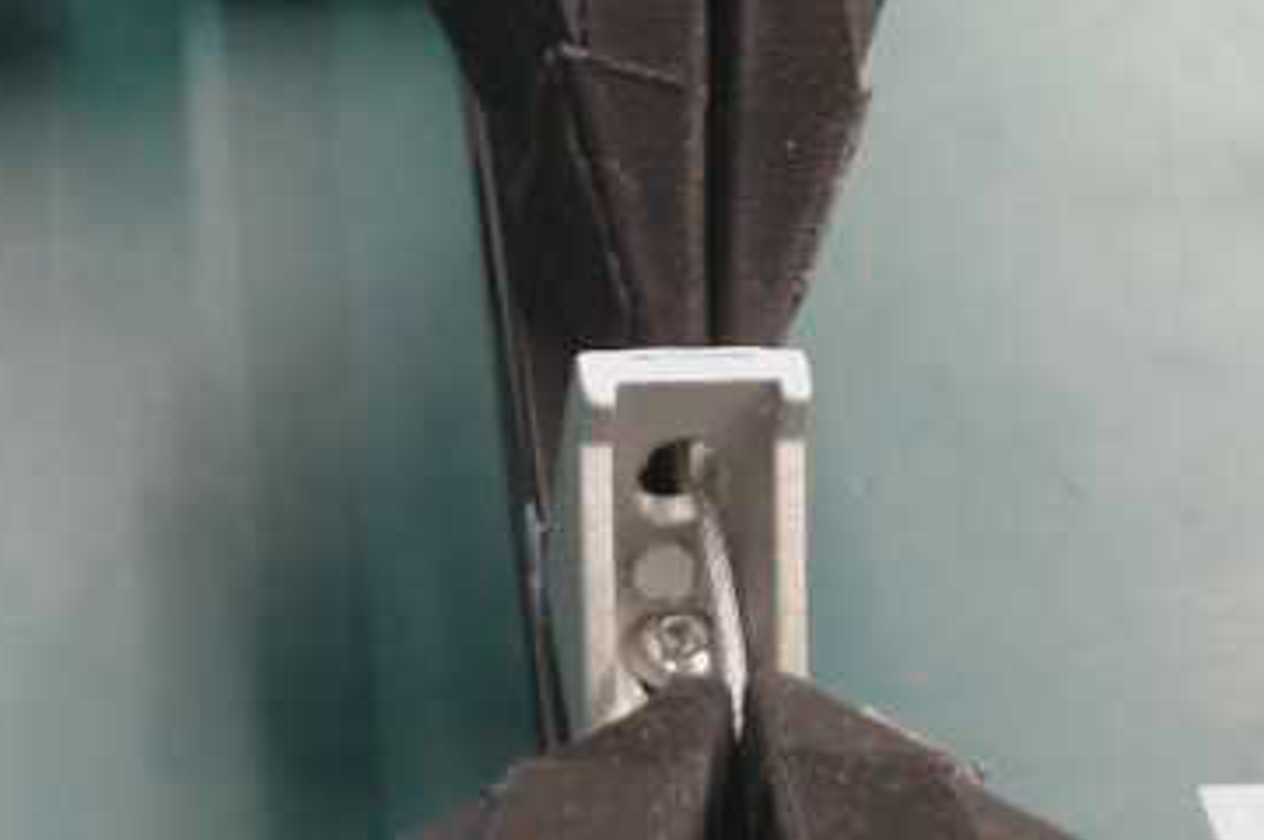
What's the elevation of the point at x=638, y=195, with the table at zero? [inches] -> 2.6 in
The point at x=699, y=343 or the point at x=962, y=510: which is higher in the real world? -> the point at x=699, y=343
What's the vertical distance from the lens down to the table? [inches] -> 7.4 in
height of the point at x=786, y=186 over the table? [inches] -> 2.6 in
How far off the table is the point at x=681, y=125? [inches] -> 2.8 in
